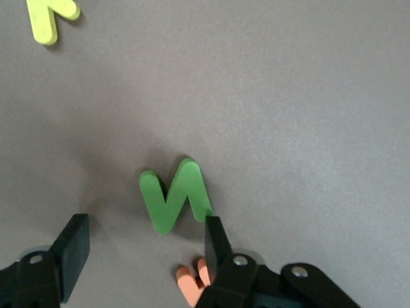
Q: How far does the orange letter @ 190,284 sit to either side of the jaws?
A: right 2.3cm
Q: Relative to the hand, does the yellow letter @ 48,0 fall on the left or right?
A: left
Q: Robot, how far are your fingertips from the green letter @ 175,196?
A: 3.5cm
